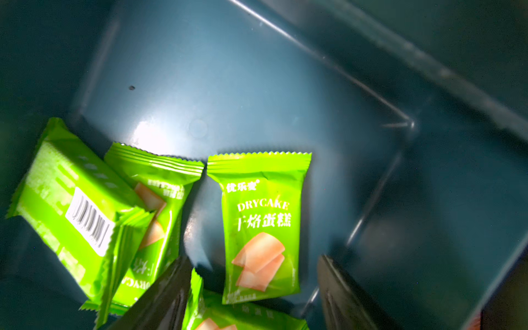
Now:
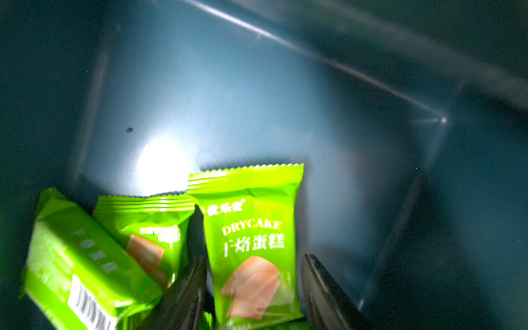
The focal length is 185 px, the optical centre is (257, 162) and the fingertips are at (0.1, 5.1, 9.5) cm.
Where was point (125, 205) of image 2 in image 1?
[137, 156]
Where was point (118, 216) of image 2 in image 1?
[129, 164]
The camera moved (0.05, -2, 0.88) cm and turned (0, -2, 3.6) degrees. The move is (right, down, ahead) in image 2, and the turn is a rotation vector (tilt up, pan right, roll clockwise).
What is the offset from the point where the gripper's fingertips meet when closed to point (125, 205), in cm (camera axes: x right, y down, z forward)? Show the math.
Same point in image 1: (137, 156)
Lens distortion: small, but non-square pixels can throw off triangulation
Depth ≈ 9.9 cm
Right of the camera ≈ -7.0 cm
Down from the camera ≈ 2.1 cm
From the fingertips = (right, down, depth) - fingertips = (-7.0, 2.1, 9.9) - (0.1, 5.1, 9.5) = (-7.1, -3.0, 0.4) cm
Is that point where the fingertips would close? no
